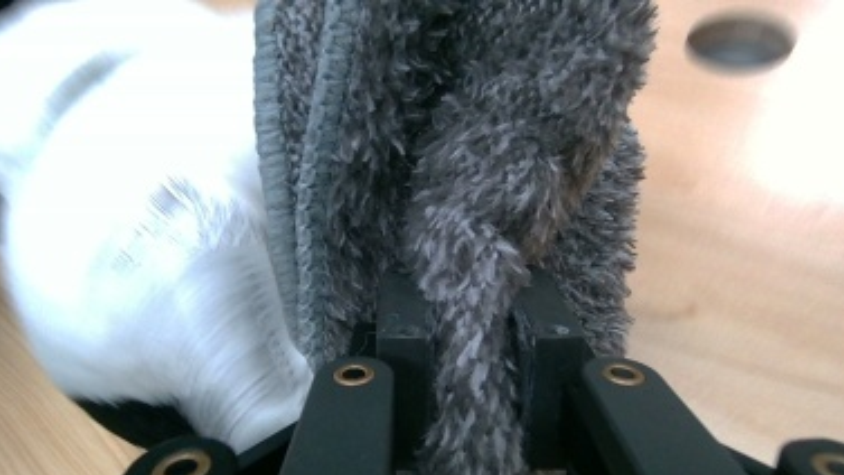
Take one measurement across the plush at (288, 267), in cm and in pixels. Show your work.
True span ≈ 16.2 cm
Endpoints: (5, 267), (630, 267)
Span in the image = 630 − 5 = 625 px
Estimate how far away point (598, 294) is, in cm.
11.2
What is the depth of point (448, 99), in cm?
9.1
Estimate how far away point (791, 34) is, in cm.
25.3
